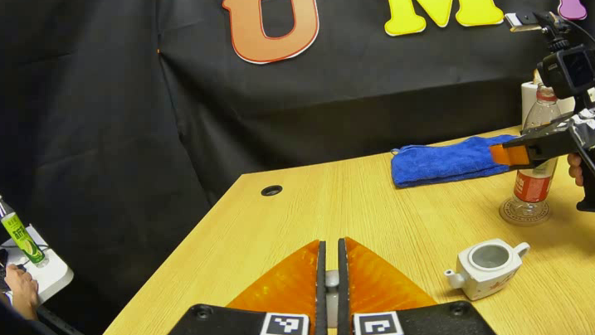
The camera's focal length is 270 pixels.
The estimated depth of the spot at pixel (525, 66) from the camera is 17.5 inches.
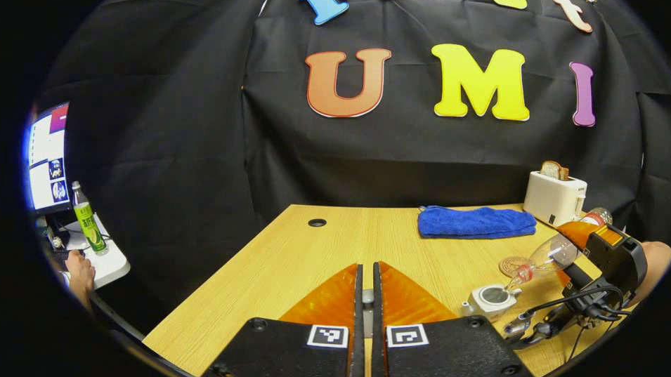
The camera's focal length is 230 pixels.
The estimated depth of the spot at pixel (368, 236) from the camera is 21.1 inches.
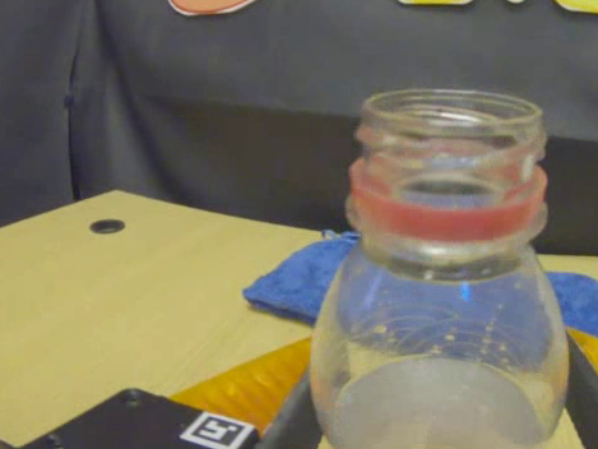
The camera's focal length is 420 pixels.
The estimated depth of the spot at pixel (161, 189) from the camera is 27.5 inches.
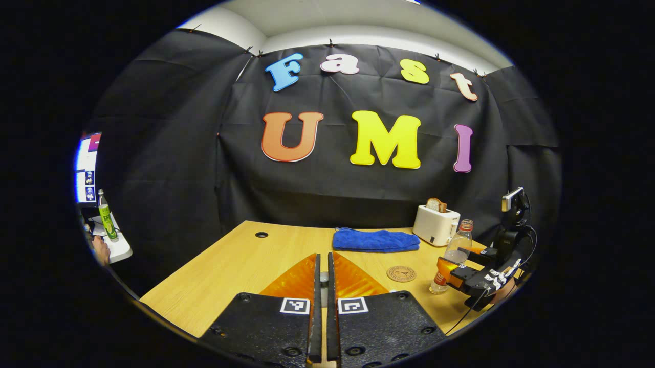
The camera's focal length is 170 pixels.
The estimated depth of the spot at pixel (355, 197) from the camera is 27.6 inches.
